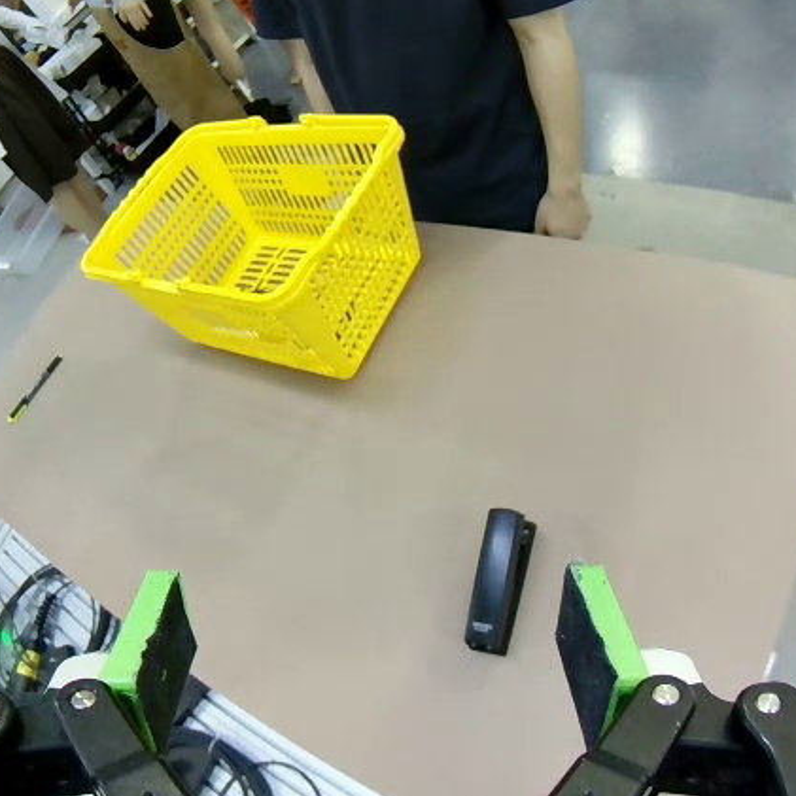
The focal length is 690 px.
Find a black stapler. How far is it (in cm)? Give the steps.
Pixel: (503, 560)
Endpoints: (483, 652), (514, 511)
Size in pixels = sqrt((514 - 483)^2 + (652 - 511)^2) = 144 px
Physical size ≈ 11.6 cm
Depth = focal length * physical size / size in pixels = 690 * 11.6 / 144 = 55.6 cm
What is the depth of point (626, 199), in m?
1.989
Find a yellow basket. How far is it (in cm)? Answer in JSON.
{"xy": [267, 239], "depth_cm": 94.5}
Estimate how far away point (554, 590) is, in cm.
54.3
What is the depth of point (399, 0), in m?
0.746
